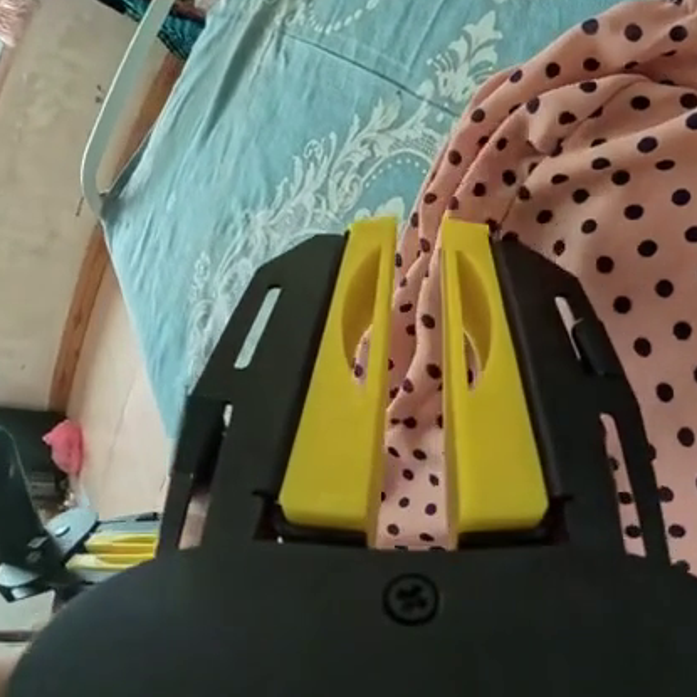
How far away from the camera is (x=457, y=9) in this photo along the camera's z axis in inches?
12.13

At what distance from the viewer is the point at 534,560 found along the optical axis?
54 mm

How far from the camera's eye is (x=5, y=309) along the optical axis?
10.519ft

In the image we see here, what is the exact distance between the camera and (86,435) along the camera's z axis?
3.629 meters

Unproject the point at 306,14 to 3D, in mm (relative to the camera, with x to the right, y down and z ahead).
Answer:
(-64, -398, 478)

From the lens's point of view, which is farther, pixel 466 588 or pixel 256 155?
pixel 256 155

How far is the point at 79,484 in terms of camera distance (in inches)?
149.43

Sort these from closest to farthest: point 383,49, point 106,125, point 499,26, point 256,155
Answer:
point 499,26
point 383,49
point 256,155
point 106,125

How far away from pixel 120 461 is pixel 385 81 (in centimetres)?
319.6

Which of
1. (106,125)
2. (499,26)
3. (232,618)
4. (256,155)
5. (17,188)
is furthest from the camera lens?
(17,188)

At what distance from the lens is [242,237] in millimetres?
514

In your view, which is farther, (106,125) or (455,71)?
(106,125)

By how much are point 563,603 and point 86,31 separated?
335.8 centimetres

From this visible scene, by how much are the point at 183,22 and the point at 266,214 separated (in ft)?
7.203

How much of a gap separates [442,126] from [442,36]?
0.289 ft

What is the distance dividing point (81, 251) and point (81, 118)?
1017mm

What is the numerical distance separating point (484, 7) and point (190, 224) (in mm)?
477

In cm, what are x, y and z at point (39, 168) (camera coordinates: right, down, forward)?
(-214.6, -107.9, 270.4)

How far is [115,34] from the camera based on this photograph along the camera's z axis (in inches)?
92.53

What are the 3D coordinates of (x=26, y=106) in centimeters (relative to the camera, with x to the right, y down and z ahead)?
(-213.3, -138.2, 238.7)

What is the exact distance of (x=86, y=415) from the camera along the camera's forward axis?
11.956 ft

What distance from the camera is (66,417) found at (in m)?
4.113

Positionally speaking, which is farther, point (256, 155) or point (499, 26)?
point (256, 155)
